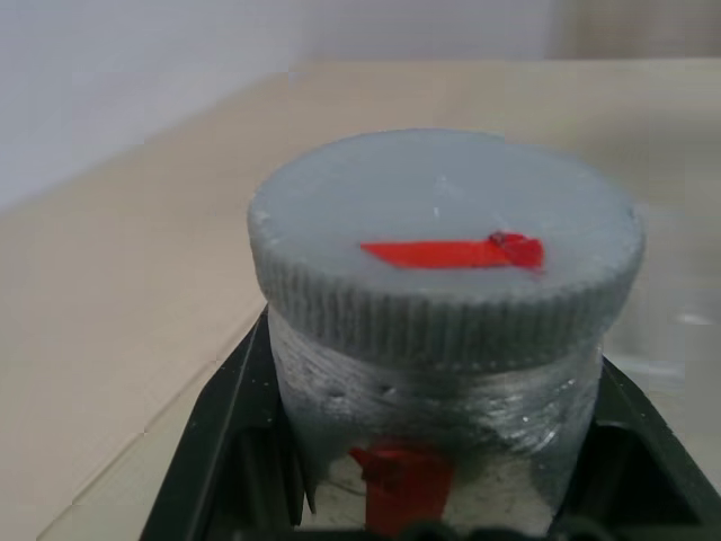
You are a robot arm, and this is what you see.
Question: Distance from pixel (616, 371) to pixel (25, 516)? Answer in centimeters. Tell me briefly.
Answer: approx 23.7 centimeters

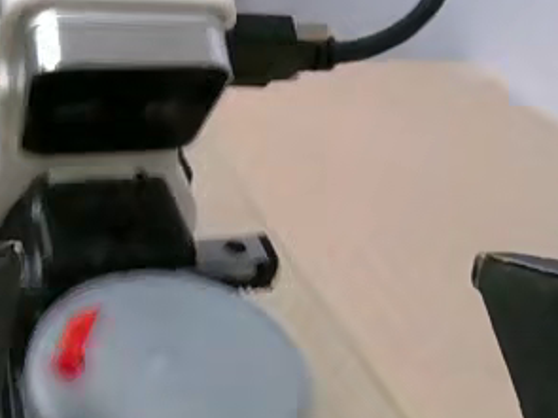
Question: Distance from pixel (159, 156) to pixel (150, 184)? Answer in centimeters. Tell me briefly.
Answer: approx 0.8 centimeters

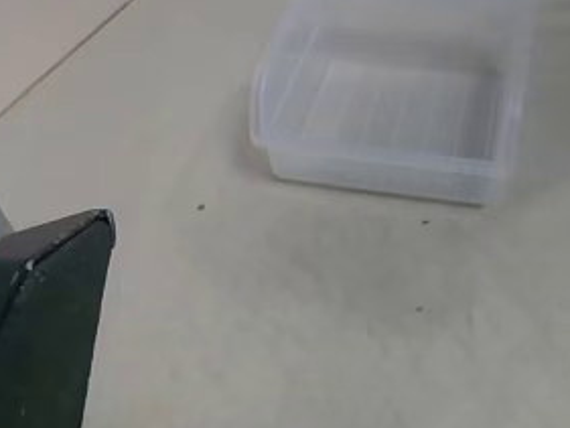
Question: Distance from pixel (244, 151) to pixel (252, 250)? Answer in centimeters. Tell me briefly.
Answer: approx 5.8 centimeters

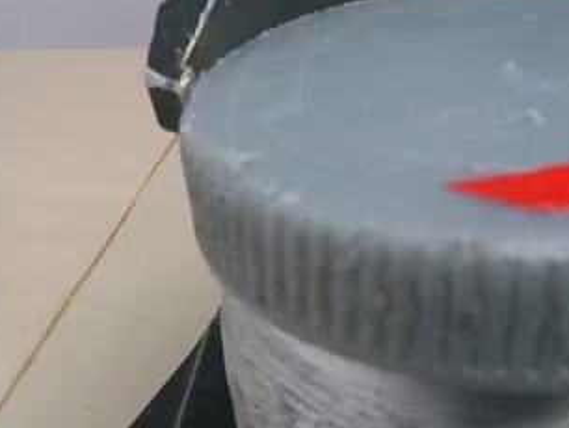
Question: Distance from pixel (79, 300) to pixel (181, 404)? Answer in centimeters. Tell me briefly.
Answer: approx 30.0 centimeters

